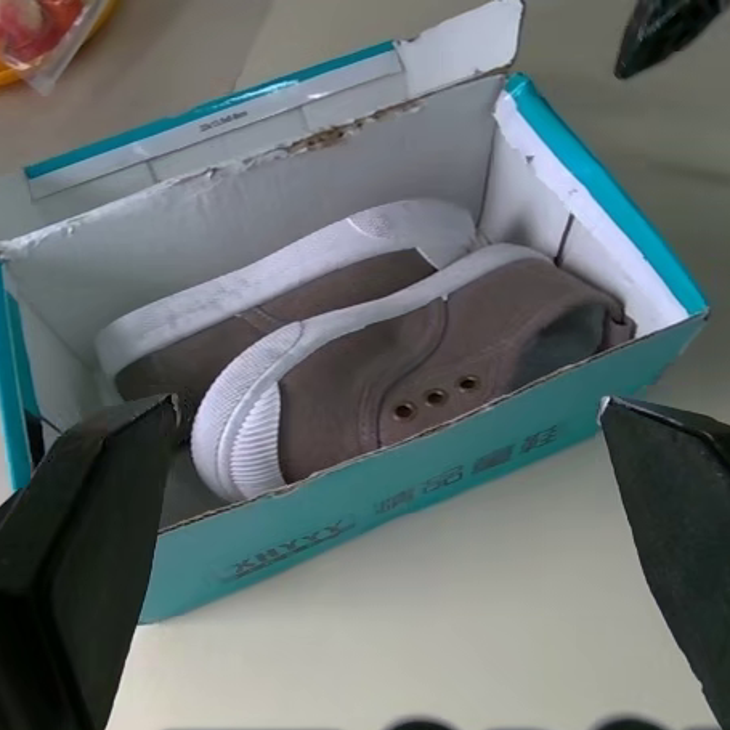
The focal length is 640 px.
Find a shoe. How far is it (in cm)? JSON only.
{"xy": [344, 384], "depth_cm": 22.0}
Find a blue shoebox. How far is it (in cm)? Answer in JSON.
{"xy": [105, 228], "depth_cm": 24.2}
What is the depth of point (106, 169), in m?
0.32
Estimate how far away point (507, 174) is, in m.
0.26
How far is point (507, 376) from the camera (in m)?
0.22
